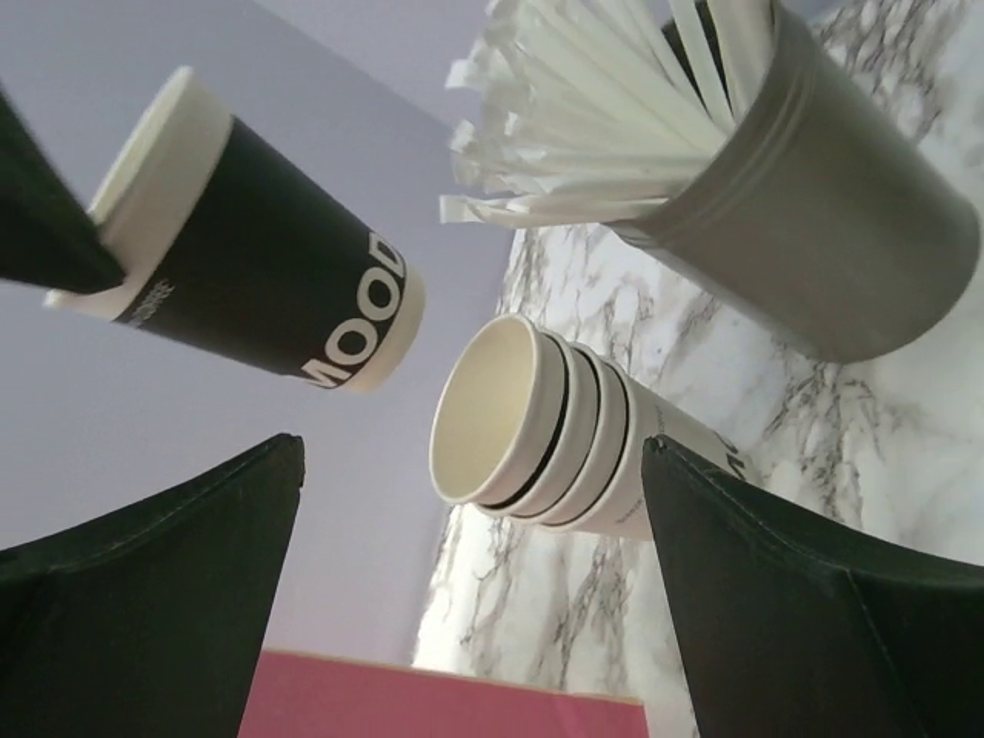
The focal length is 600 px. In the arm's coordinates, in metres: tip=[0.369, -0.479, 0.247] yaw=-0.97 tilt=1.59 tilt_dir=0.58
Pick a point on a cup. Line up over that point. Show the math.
Cup: pixel (251, 269)
Going straight down, the gripper lands at: (904, 632)
Gap right in the picture ≈ -0.040 m
Gap up in the picture ≈ 0.066 m
Picture right, in the arm's axes = (cos(yaw), sin(yaw)) = (cos(-0.97), sin(-0.97)) = (0.565, -0.825)
Picture up, in the arm's axes = (-sin(yaw), cos(yaw)) = (0.825, 0.565)
Move = gap right × picture right + gap up × picture up = -0.040 × (0.565, -0.825) + 0.066 × (0.825, 0.565) = (0.032, 0.070) m
New position = tip + move = (0.369, -0.479) + (0.032, 0.070) = (0.401, -0.409) m
Distance to move = √(0.032² + 0.070²) = 0.077 m
Lined up already (within 0.02 m)? 0.077 ≥ 0.02, so no
